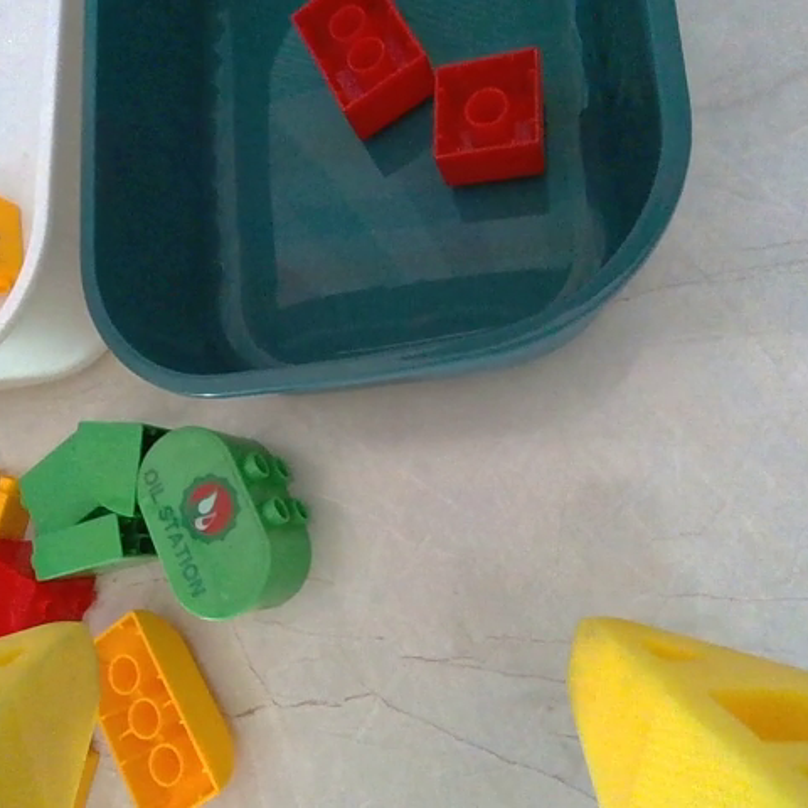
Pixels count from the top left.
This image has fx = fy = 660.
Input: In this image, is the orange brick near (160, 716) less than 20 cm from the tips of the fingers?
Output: yes
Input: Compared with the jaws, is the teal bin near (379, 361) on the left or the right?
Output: right
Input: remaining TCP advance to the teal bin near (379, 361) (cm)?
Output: ~7.8 cm
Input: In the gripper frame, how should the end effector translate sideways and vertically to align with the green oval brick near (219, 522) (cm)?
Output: 3.3 cm left; 5.1 cm down
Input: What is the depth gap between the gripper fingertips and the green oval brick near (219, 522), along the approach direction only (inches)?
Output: ~4.0 in
